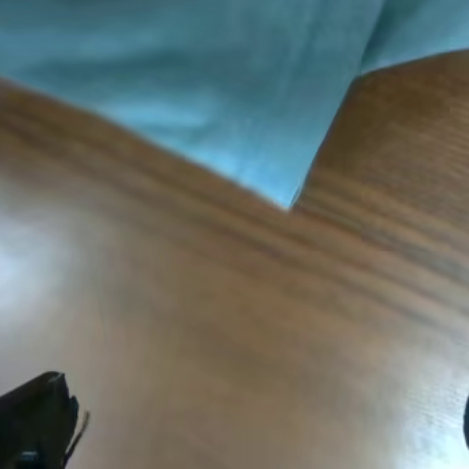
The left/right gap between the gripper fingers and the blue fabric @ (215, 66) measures 0.018 metres left.
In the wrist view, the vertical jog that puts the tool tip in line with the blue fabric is 0.060 metres up.
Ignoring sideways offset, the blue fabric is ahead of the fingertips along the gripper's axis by 0.084 metres.
